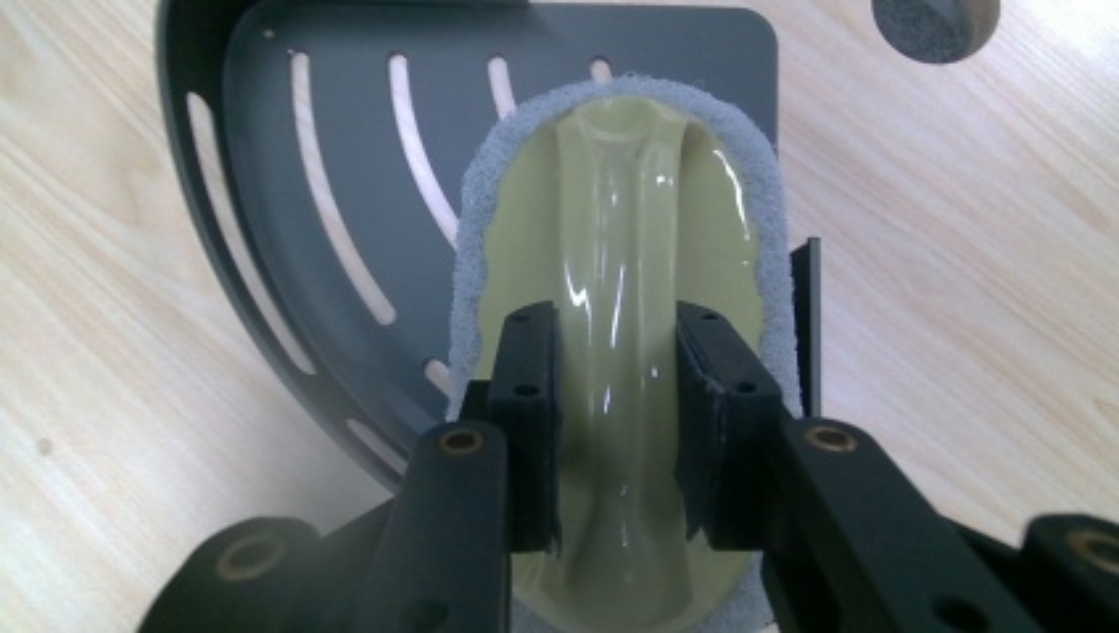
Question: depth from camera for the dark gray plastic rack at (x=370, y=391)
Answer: Approximately 0.218 m.

